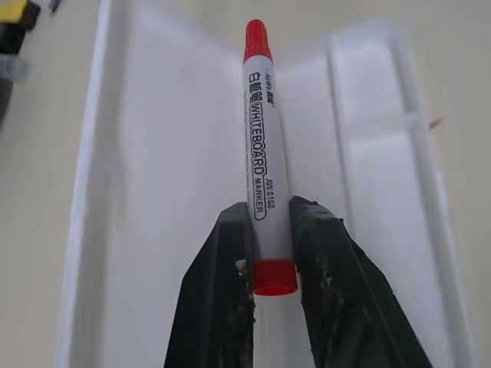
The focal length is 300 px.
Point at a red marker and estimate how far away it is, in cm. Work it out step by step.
Position in the image: (261, 153)
Opposite edges: (246, 159), (284, 156)
Apparent span = √((284 - 246)² + (159 - 156)²) = 38 px
Actual span ≈ 1.3 cm
Distance = focal length · actual span / apparent span = 300 · 1.3 / 38 = 10.3 cm
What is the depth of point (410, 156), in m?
0.148
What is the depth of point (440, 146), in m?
0.144
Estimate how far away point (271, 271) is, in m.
0.083
